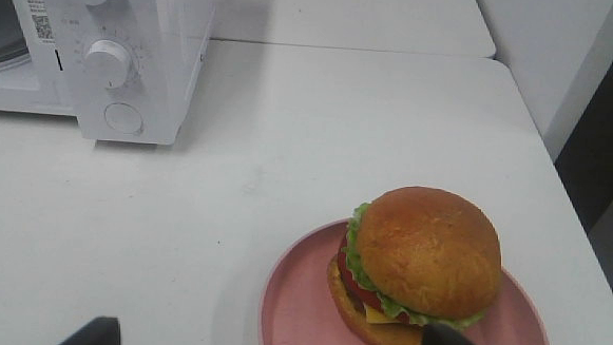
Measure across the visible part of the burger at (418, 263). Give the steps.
Real span ≈ 12.2 cm
Opposite edges: (335, 303), (493, 228)
Apparent span = √((493 − 335)² + (303 − 228)²) = 175 px
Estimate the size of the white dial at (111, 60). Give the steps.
Real span ≈ 3.7 cm
Opposite edges: (94, 78), (124, 48)
Apparent span = √((124 − 94)² + (78 − 48)²) = 42 px
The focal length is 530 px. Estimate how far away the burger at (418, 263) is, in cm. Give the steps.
Depth = focal length × real span / apparent span = 530 × 12.2 / 175 = 36.9 cm
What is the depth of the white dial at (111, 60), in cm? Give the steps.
Depth = focal length × real span / apparent span = 530 × 3.7 / 42 = 46.7 cm
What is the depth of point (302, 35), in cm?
70.0
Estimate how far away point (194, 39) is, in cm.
56.7
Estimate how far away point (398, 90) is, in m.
0.621
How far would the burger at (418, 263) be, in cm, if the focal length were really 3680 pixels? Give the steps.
Depth = focal length × real span / apparent span = 3680 × 12.2 / 175 = 256.5 cm
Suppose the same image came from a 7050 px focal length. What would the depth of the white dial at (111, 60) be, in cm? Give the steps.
Depth = focal length × real span / apparent span = 7050 × 3.7 / 42 = 621.1 cm
